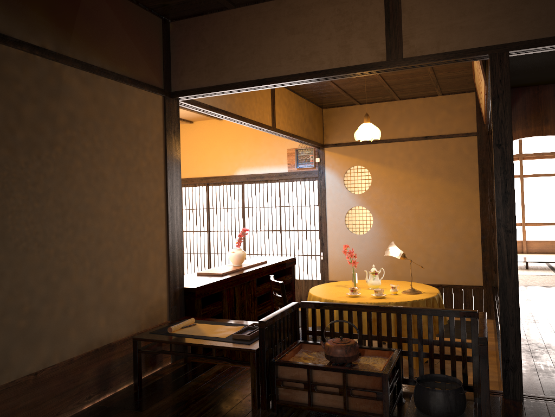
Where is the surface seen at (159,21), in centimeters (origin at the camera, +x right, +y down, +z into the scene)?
(-89, -131, 363)

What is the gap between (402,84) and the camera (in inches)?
235

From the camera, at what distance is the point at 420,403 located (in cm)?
250

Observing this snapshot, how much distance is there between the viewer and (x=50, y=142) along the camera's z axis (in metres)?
2.67

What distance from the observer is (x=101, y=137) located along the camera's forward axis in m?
3.03

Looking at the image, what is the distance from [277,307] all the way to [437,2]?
8.85 feet

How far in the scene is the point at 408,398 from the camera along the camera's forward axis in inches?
111

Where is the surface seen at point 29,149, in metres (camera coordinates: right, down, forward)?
(-1.31, -0.24, 2.54)

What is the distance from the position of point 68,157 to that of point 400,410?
2358 mm

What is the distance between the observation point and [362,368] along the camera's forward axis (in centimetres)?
260

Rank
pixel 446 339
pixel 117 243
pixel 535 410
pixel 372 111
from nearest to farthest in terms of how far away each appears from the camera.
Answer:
pixel 535 410 < pixel 117 243 < pixel 446 339 < pixel 372 111

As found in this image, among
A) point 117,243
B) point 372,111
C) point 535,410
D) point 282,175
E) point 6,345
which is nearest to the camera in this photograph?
point 6,345

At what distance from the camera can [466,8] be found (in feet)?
9.46

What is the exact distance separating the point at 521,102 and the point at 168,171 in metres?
4.88

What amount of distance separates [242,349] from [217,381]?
0.57m

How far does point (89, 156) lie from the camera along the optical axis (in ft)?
9.62

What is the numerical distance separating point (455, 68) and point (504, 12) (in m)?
2.61

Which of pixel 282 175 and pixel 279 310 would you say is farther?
pixel 282 175

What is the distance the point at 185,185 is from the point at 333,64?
5482 millimetres

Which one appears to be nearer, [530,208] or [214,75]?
[214,75]

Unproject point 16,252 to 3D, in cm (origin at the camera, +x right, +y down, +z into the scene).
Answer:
(-133, 29, 245)

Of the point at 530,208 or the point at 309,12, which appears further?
the point at 530,208

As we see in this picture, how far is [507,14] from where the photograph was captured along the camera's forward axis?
280 centimetres
